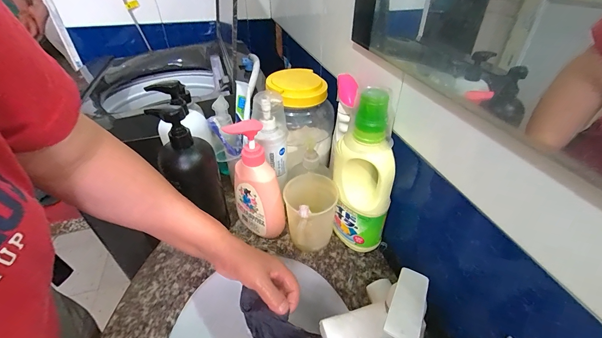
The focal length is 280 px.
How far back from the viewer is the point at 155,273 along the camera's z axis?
0.459m

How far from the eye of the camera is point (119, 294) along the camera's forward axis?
117.5 cm

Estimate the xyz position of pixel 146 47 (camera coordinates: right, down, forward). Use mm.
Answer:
(-578, -456, 1045)

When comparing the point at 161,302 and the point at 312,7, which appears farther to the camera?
the point at 312,7

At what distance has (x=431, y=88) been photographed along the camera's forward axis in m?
0.309

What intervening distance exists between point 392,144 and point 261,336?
338mm

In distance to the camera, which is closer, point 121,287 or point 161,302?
point 161,302

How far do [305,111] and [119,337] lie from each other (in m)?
0.449

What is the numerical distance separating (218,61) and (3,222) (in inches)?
33.36

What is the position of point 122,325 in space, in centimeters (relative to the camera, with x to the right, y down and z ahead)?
(-25.2, 22.2, 39.5)

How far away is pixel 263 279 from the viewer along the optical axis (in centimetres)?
36.2

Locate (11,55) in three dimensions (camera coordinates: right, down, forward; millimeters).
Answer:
(-223, -88, 216)

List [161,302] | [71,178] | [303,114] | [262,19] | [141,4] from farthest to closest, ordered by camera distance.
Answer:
[262,19] > [141,4] > [303,114] > [161,302] > [71,178]

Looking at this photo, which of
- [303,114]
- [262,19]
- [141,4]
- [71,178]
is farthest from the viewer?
[262,19]

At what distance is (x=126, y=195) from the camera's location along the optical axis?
34.0cm

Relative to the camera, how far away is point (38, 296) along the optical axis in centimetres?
26.5

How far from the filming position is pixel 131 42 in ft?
3.377

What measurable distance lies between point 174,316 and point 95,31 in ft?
3.473

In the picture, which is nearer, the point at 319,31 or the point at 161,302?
the point at 161,302

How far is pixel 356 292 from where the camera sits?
432 mm

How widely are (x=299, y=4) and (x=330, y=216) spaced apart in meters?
0.944

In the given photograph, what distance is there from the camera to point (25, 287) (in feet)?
0.798

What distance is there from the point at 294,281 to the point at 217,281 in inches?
6.93
